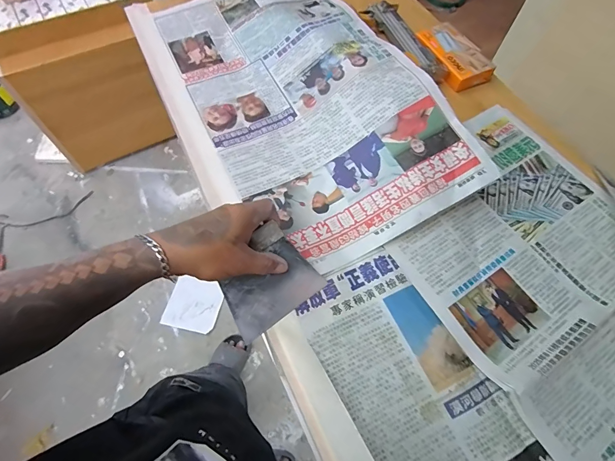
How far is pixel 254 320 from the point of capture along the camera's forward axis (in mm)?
380

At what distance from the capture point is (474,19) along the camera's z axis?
6.593 feet

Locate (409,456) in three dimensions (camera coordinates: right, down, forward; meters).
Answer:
(0.098, 0.217, 0.332)

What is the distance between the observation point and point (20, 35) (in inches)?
46.66

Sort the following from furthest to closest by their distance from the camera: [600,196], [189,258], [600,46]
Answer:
[600,46] → [600,196] → [189,258]

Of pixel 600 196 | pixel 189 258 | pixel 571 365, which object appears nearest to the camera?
pixel 189 258

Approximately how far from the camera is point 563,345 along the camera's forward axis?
14.70 inches

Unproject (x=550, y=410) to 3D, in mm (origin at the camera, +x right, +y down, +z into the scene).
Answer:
(244, 181, 347)

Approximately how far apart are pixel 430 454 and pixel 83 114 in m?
1.625

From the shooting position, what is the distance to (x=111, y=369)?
124.9 cm

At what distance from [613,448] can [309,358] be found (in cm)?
30.6

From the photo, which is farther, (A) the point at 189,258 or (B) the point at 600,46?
(B) the point at 600,46

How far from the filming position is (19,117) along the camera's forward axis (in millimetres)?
1740

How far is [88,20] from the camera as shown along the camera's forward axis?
4.020 ft

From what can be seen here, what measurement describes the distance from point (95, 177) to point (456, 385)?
1784mm

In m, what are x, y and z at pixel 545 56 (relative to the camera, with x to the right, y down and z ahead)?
(0.935, -0.684, 1.362)

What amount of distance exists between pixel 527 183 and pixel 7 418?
1.617 meters

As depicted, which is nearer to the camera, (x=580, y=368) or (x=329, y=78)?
(x=580, y=368)

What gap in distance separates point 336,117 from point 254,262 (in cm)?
25.6

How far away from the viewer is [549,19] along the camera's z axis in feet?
4.276

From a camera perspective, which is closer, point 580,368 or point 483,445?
point 483,445

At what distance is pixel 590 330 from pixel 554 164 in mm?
243

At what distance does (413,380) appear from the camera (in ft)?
1.190
